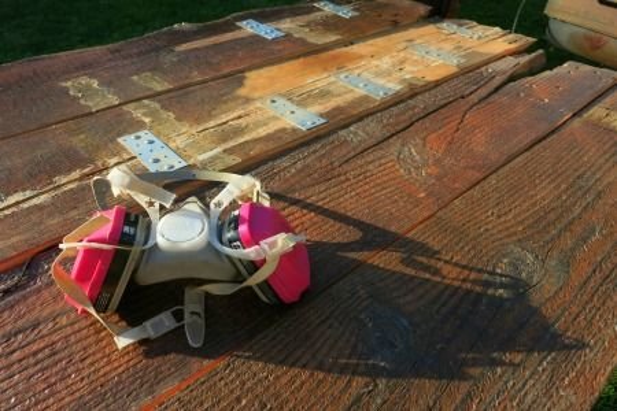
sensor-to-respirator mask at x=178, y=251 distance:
0.651 metres
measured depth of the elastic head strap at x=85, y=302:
0.634 metres
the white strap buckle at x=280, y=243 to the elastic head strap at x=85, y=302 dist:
0.149 metres
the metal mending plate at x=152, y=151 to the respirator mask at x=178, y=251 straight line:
0.241 metres
